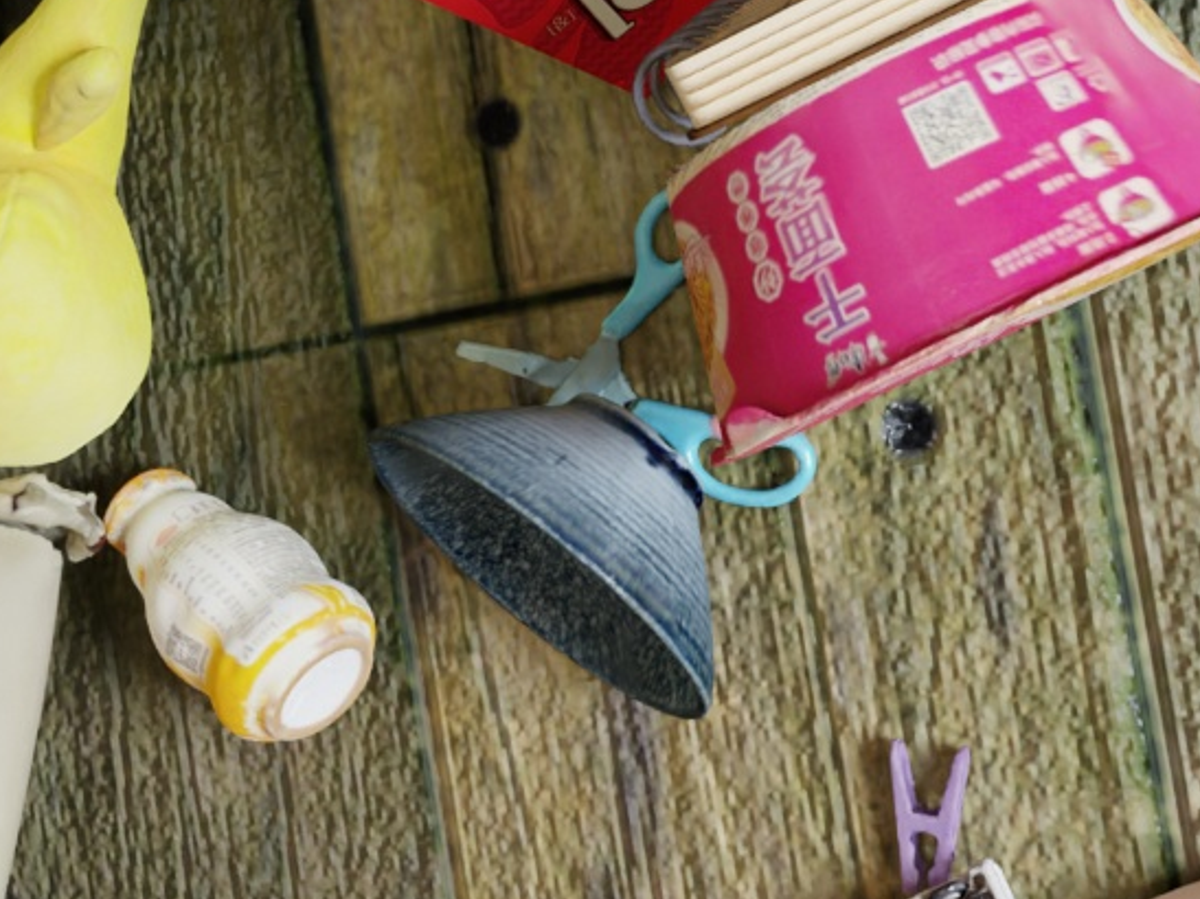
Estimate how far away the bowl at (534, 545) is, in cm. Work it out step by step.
Edge pixels: (383, 427), (703, 716)
True size across the view ≈ 13.6 cm
Size in pixels = √((703 - 383)² + (716 - 427)²) = 431 px
Focal length ≈ 2010 px
Distance from the camera = focal length × true size / size in pixels = 2010 × 13.6 / 431 = 63.4 cm
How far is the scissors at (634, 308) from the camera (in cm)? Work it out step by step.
Edge pixels: (634, 235), (815, 475)
True size across the view ≈ 10.0 cm
Size in pixels = √((815 - 634)² + (475 - 235)²) = 301 px
Distance from the camera = focal length × true size / size in pixels = 2010 × 10.0 / 301 = 66.8 cm
